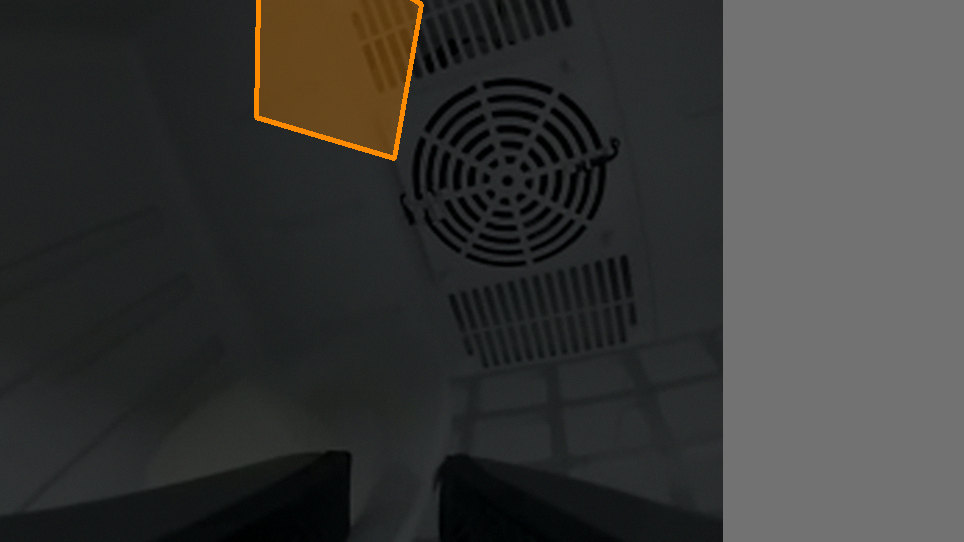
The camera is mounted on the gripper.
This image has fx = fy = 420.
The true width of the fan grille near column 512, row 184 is 0.085 m.
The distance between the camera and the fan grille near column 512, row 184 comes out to 0.173 m.
